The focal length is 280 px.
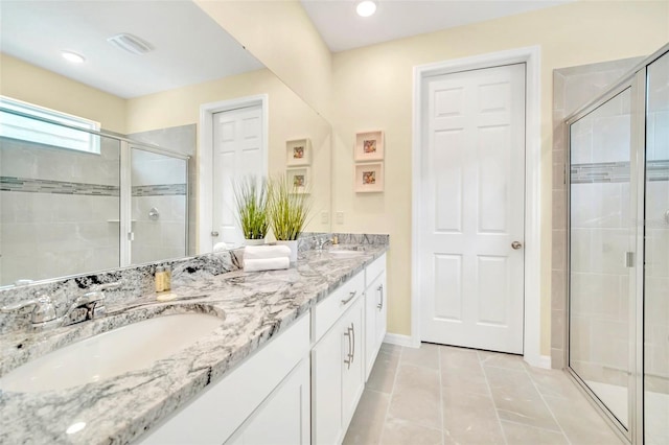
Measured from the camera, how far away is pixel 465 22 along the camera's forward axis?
219cm

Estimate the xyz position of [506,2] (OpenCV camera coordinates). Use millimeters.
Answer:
(1224, -1566, 2004)

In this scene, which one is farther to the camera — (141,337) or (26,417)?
(141,337)

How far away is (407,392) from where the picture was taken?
174 cm

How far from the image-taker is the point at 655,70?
1369 millimetres

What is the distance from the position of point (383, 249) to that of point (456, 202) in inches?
29.0

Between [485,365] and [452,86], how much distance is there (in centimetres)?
219

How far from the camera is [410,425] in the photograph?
147cm

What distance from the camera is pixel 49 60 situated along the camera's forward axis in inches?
29.5

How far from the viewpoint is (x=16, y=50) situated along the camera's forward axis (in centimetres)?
68

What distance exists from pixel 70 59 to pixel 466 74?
2462mm

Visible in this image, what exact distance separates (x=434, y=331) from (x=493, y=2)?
8.33ft

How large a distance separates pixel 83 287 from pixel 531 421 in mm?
2090

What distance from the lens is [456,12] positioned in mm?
2088

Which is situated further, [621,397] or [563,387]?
[563,387]

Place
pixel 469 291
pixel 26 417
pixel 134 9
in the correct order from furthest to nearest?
pixel 469 291 > pixel 134 9 > pixel 26 417

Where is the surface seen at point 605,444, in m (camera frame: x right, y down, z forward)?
(1.31, 1.07, 1.36)

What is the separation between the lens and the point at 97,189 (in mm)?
842

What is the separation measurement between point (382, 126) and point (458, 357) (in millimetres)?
1966

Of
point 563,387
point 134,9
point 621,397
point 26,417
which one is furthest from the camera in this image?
point 563,387

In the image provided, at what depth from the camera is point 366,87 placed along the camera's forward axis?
2496mm

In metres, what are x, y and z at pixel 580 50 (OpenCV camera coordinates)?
(1.72, -1.20, 1.96)

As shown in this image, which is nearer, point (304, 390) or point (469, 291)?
point (304, 390)
